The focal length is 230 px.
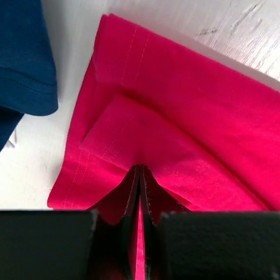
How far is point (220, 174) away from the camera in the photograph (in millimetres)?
137

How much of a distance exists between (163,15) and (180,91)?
38mm

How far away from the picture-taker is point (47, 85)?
0.125 meters

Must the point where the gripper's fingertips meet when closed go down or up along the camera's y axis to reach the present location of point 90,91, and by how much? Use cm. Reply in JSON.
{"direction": "up", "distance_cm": 4.9}

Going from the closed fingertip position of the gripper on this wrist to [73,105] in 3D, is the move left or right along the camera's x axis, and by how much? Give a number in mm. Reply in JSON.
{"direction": "left", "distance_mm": 44}

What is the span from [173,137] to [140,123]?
21 millimetres

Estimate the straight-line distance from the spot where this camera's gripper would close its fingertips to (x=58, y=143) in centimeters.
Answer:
6.9

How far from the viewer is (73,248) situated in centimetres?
2.9

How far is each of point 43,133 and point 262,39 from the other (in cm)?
15.1

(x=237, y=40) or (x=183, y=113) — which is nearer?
(x=237, y=40)

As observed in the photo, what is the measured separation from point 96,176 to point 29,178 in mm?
77

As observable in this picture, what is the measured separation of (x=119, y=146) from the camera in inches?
5.67

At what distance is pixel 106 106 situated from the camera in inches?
5.46

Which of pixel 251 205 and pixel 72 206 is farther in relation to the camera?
pixel 72 206

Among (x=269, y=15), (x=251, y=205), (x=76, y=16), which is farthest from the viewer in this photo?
(x=251, y=205)

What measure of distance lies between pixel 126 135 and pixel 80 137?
0.037m

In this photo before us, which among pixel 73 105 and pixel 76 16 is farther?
pixel 73 105

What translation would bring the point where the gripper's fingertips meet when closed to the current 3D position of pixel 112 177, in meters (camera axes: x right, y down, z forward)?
(-0.019, 0.008, 0.016)

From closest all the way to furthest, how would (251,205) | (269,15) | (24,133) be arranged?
1. (269,15)
2. (251,205)
3. (24,133)

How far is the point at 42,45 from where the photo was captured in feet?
0.349

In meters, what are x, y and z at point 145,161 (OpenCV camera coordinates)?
(0.003, 0.013, 0.143)

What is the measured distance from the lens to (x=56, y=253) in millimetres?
29

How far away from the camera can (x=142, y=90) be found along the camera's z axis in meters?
0.129

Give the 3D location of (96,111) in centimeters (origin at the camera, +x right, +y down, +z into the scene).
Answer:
(-2.8, -1.8, 14.4)

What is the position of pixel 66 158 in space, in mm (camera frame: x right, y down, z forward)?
(-55, 14, 172)

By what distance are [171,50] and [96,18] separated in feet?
0.141

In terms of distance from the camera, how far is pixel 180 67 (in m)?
0.118
